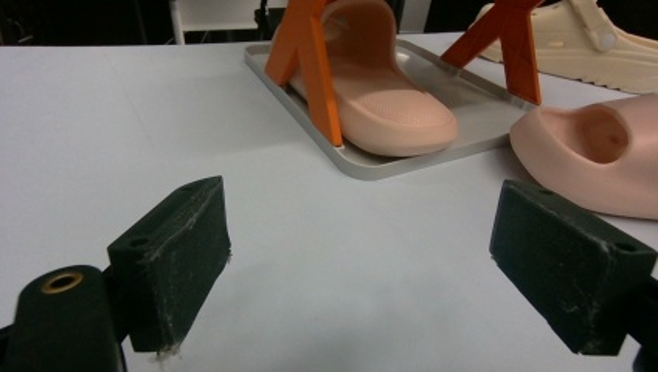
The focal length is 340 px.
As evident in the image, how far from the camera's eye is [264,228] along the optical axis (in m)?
0.190

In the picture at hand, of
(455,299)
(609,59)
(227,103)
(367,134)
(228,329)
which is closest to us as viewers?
(228,329)

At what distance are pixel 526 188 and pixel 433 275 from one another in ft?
0.320

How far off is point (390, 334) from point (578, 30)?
0.488 meters

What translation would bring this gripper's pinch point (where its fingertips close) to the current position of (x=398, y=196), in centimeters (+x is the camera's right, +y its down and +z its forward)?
(3.6, -0.1, 11.0)

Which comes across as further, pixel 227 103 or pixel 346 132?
pixel 227 103

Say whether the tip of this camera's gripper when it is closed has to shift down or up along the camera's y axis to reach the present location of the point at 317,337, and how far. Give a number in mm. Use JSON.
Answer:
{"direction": "down", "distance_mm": 57}

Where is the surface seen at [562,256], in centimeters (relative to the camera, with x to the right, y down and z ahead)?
(5.2, 1.6, 7.4)

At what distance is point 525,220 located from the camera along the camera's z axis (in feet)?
0.280

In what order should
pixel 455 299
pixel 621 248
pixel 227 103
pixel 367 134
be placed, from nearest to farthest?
pixel 621 248 < pixel 455 299 < pixel 367 134 < pixel 227 103

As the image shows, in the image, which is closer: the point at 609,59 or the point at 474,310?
the point at 474,310

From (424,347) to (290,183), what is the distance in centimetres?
12.5

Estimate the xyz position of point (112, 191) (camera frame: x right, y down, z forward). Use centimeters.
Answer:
(-12.9, 0.3, 20.0)

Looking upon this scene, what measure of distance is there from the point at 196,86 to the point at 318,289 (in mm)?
248

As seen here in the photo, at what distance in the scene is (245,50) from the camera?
14.98 inches

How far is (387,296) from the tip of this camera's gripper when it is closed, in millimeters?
71

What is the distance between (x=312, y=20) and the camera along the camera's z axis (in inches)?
9.03

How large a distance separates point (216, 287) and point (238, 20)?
185.7 centimetres

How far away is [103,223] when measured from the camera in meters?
0.180

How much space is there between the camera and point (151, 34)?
1.520 metres

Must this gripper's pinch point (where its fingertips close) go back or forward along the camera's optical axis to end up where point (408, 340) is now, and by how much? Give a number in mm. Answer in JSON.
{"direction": "forward", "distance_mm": 34}

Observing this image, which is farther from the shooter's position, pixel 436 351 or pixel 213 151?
pixel 213 151

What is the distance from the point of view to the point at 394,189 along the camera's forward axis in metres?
0.229

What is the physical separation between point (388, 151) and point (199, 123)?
152mm

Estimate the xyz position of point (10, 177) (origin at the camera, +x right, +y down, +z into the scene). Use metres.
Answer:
(-0.190, -0.005, 0.200)

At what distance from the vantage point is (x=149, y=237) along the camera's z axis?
2.67 inches

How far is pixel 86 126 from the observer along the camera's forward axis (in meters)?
0.250
